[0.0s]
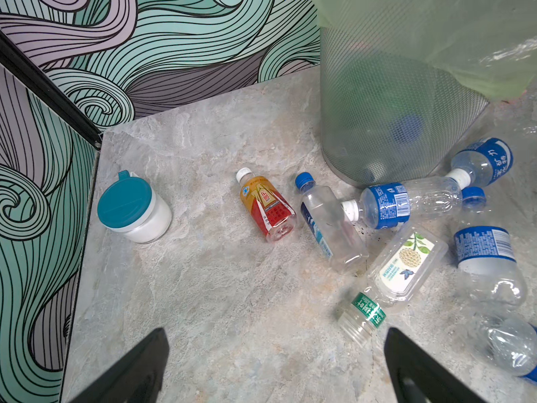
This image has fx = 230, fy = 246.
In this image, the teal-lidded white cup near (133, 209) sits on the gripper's left.
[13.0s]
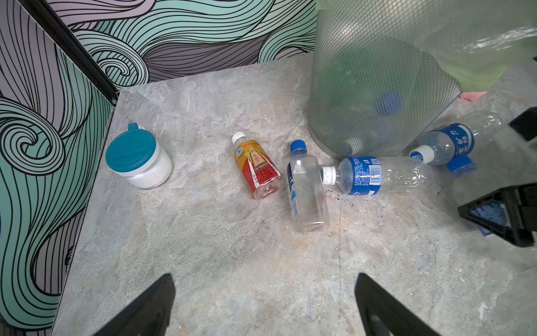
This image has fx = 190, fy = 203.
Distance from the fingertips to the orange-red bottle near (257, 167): 237 millimetres.
